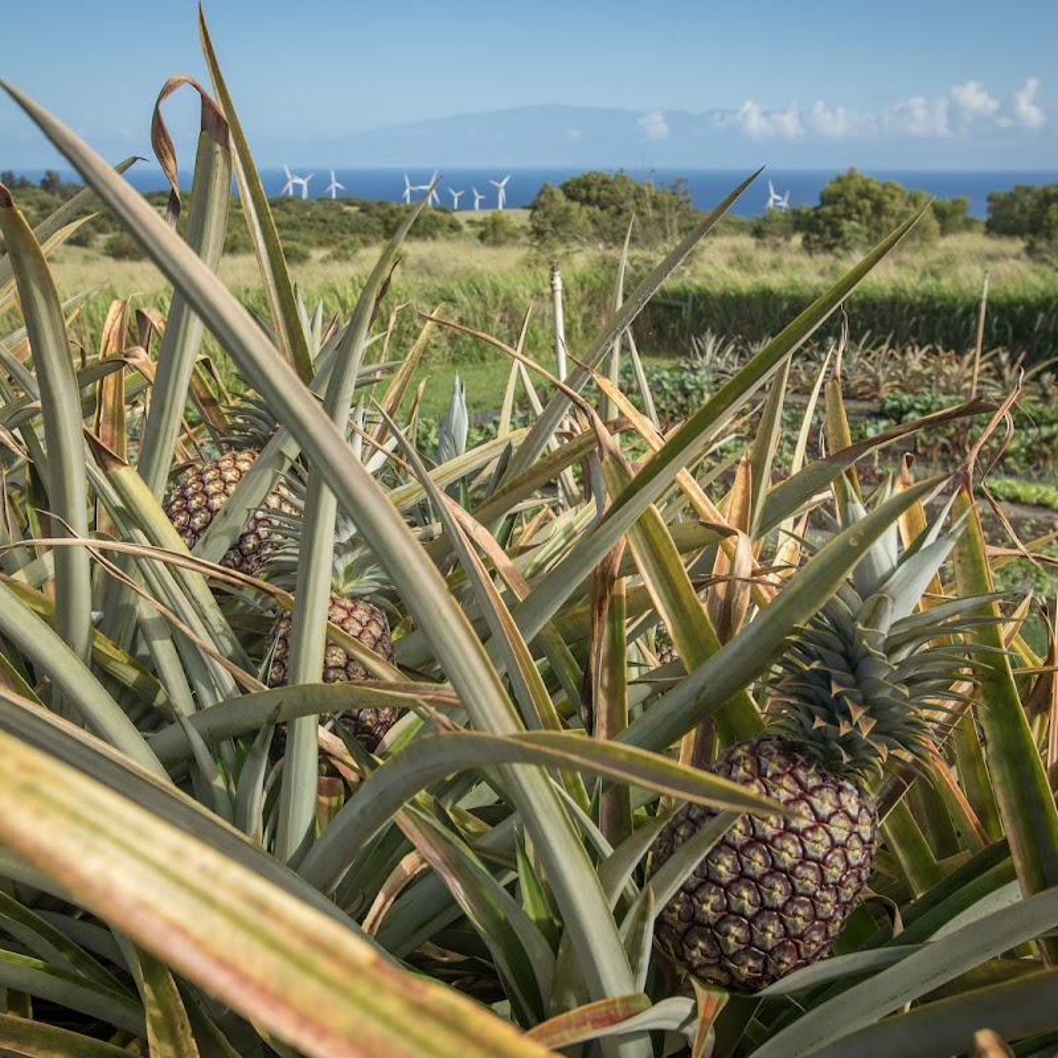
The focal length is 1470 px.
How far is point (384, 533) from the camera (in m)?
0.734
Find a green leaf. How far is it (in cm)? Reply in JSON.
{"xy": [503, 751], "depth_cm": 69.0}
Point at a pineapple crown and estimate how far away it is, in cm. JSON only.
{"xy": [874, 656], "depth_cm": 92.3}
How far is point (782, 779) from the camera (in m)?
0.910
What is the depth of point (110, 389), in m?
1.220
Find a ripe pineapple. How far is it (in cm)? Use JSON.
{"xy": [813, 775], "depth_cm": 91.7}
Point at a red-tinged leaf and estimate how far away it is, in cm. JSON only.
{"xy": [587, 1020], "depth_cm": 77.7}
